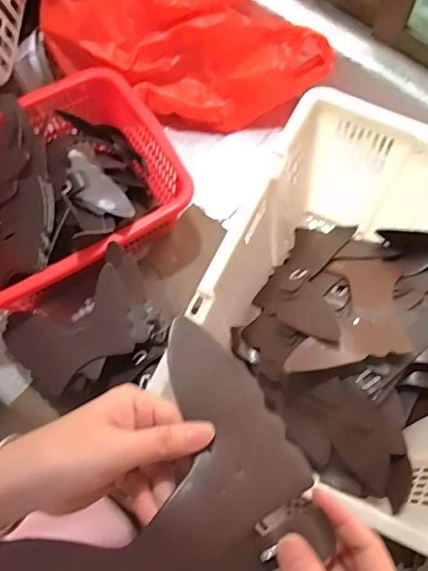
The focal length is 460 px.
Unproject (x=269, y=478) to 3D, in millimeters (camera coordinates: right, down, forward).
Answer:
(35, 122, 275)

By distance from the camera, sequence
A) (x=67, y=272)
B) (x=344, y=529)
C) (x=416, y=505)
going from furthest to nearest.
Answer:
(x=67, y=272)
(x=416, y=505)
(x=344, y=529)

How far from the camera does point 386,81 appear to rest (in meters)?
0.833

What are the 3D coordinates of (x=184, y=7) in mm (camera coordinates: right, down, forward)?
(-45, -469, 892)

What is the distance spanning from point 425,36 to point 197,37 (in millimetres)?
380

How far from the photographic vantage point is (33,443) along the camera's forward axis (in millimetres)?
275

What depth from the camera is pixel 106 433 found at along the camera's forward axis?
10.52 inches

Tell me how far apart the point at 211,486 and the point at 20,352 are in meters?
0.521

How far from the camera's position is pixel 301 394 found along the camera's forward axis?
1.595ft

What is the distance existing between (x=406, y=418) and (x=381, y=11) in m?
0.673

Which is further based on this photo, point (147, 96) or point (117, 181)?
point (147, 96)

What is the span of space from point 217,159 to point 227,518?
2.532 ft

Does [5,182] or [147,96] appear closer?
[5,182]

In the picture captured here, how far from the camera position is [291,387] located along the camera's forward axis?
498mm

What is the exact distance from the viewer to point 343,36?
2.894ft

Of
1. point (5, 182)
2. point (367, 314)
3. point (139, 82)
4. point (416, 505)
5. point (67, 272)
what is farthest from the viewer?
point (139, 82)

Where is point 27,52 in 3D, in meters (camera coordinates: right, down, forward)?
(-0.301, -0.374, 0.866)

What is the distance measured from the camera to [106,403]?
28.9cm

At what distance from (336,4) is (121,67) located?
407 millimetres

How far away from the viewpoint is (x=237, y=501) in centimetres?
27.0

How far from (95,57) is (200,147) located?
0.724 feet

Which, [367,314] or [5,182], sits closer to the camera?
[367,314]

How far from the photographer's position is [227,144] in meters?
0.933
